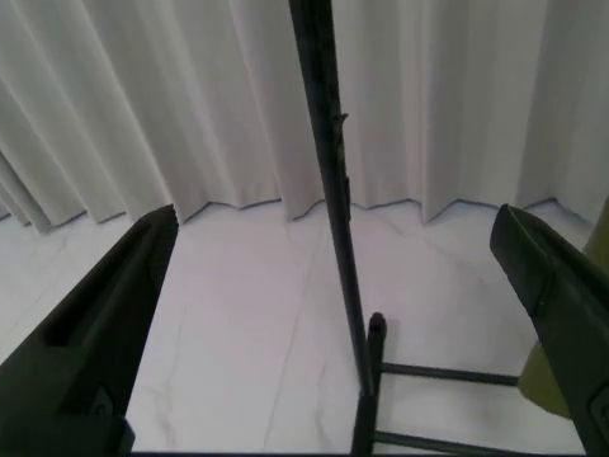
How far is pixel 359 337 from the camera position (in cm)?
65.3

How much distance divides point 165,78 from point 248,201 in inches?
17.09

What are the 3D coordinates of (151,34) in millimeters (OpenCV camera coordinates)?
(-393, -499, 1047)

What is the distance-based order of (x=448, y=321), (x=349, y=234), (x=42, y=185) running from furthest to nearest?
(x=42, y=185), (x=448, y=321), (x=349, y=234)

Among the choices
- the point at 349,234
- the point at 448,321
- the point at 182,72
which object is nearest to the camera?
the point at 349,234

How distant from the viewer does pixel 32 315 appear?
3.692 feet

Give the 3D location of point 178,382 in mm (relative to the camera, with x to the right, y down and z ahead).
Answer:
(-275, 338, 890)

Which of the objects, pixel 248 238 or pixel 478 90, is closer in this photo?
pixel 478 90

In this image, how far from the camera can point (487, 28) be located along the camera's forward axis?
2.940 ft

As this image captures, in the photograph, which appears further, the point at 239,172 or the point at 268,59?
the point at 239,172

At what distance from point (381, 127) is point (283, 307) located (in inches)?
20.98

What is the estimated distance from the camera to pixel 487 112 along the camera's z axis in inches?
39.74

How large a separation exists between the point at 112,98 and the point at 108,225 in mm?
465

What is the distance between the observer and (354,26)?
3.054 feet

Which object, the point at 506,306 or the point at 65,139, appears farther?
the point at 65,139

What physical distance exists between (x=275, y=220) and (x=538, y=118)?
757 mm

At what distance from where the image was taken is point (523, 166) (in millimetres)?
1036

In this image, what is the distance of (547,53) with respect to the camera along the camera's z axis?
34.25 inches

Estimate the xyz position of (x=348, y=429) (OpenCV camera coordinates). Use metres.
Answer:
(0.082, 0.374, 0.757)

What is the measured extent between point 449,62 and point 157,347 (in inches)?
37.42

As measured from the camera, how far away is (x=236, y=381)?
871 millimetres

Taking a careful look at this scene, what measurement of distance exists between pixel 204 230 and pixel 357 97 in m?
0.63

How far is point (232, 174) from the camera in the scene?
126.5 centimetres
